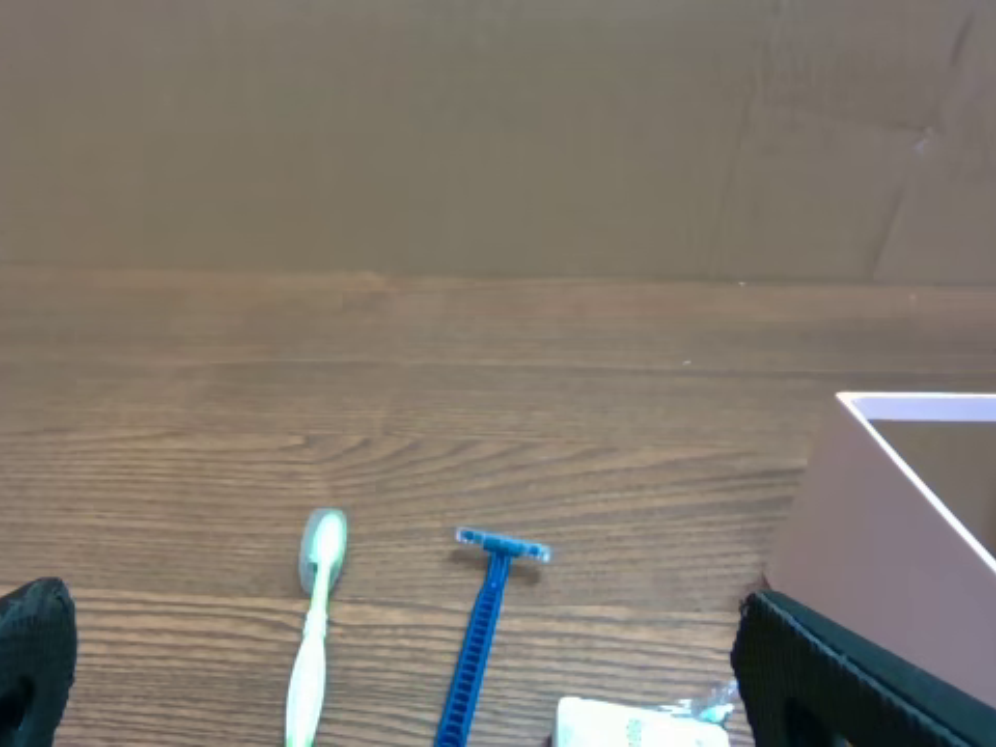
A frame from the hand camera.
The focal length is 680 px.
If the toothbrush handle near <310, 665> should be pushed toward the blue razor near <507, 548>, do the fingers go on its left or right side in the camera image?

Left.

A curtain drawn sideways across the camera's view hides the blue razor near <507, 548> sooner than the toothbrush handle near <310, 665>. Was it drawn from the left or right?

Right.

